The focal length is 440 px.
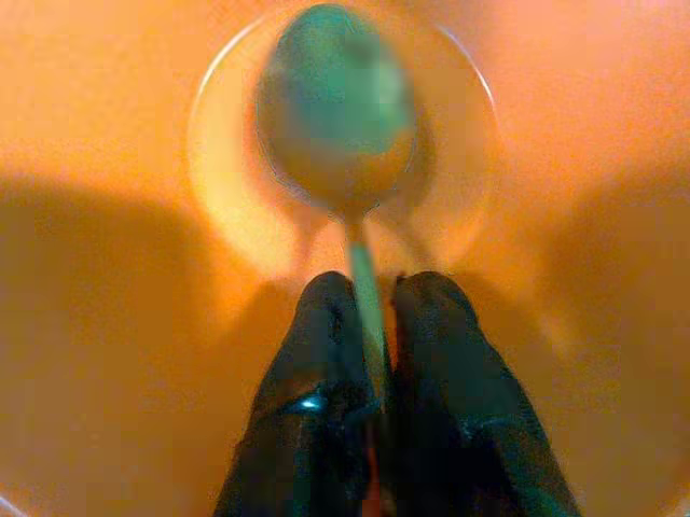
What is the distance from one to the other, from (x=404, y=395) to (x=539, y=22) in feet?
0.333

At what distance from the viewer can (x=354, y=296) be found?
0.277 feet

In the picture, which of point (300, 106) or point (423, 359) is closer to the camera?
point (423, 359)

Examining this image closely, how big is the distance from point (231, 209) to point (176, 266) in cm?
2.0

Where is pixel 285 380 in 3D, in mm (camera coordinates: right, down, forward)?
(-9, 19, 65)

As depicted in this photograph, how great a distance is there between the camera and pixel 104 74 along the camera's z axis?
106 mm

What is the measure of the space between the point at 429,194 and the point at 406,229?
1.1 centimetres

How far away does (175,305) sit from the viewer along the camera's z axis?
0.342 ft

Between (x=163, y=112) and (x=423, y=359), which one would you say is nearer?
(x=423, y=359)

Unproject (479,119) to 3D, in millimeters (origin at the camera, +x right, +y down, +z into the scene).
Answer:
(36, -38, 119)

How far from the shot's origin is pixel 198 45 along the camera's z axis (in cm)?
11.2

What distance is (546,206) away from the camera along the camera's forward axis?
115 millimetres

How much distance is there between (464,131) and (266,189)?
0.055m

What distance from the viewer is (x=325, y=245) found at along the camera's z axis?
0.375 feet

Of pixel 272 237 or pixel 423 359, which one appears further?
pixel 272 237

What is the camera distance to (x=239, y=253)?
4.53 inches

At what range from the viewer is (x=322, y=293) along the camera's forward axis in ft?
0.271

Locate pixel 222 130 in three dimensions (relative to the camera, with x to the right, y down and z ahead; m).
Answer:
(-0.033, -0.033, 0.115)

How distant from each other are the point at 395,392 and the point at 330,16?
8.9 centimetres

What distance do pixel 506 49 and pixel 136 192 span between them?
0.340ft

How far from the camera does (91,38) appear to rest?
0.104 m
